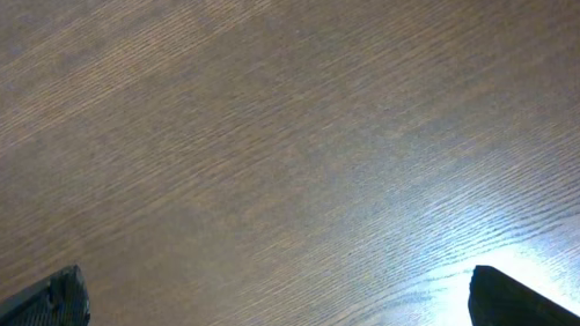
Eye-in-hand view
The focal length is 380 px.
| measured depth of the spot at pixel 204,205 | 0.302 m |
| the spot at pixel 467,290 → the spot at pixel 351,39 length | 0.230 m |
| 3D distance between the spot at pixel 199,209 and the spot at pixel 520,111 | 0.275 m |
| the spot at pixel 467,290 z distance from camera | 0.325 m |
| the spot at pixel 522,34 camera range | 0.312 m |
